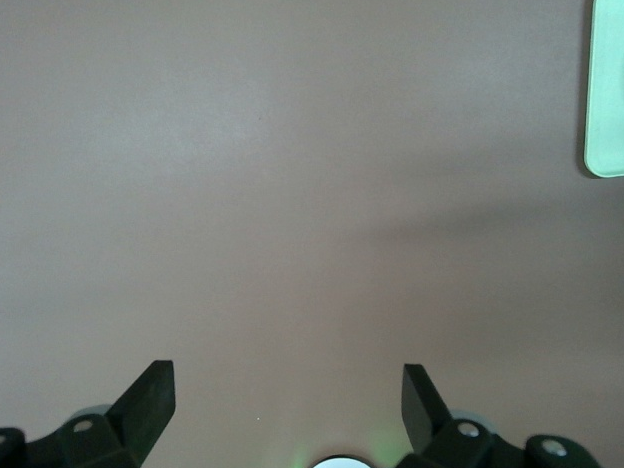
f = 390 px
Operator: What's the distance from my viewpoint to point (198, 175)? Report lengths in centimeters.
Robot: 58.3cm
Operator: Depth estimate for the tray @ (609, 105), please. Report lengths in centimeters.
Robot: 54.4cm
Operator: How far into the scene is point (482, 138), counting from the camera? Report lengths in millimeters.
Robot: 560mm
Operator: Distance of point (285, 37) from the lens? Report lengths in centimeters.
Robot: 53.8cm
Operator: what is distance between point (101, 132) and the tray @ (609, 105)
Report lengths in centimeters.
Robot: 73.3cm
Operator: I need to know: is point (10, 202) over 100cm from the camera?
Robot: no
